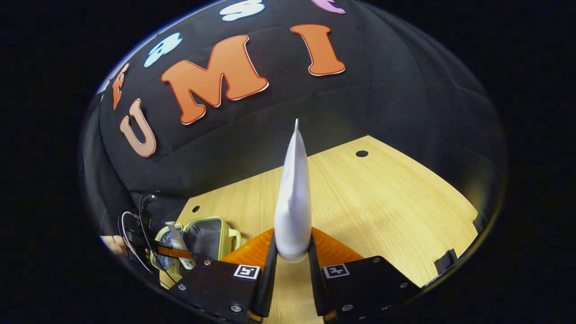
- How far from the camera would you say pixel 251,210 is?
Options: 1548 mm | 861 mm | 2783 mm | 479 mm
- 479 mm
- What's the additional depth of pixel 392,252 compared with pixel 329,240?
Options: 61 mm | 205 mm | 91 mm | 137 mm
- 91 mm
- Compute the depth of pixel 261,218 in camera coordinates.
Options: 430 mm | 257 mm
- 430 mm
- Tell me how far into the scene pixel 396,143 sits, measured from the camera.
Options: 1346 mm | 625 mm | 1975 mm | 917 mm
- 625 mm
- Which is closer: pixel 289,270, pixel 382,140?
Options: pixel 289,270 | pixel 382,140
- pixel 289,270
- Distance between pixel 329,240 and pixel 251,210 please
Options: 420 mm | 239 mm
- 420 mm
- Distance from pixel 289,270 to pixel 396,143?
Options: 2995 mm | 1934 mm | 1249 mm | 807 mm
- 807 mm
